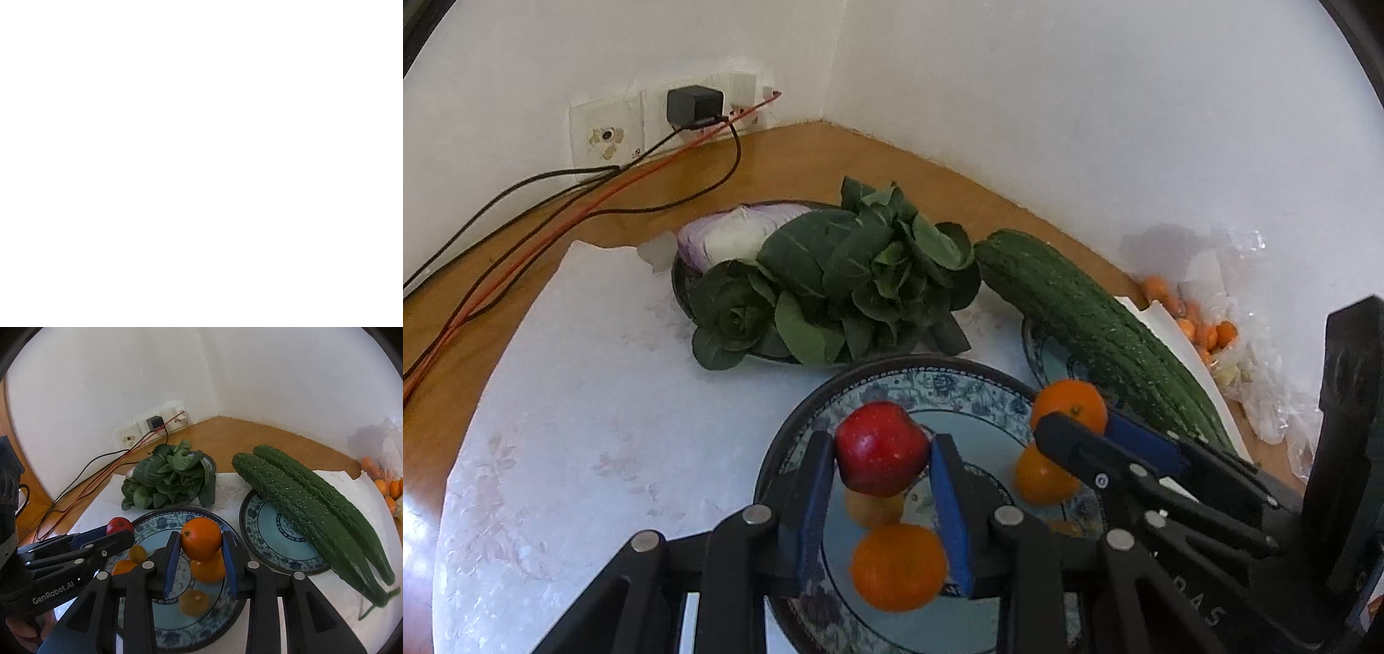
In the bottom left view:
Straight-line distance, pixel (288, 409) to the apple at (120, 525): 18 in.
As for the greens at (168, 478) and the cucumbers at (315, 508), the farther away is the greens.
The depth of the apple at (120, 525) is 5 in.
Comparing how far pixel (214, 562) and pixel (83, 553) are from the camera, the nearer is pixel (83, 553).
distance from the greens at (168, 478) to pixel (203, 445) is roughly 9 in
The camera's distance to pixel (288, 409) comes out to 13 in.
Measured from the camera, the closer of pixel (297, 492) and pixel (276, 581) is pixel (276, 581).
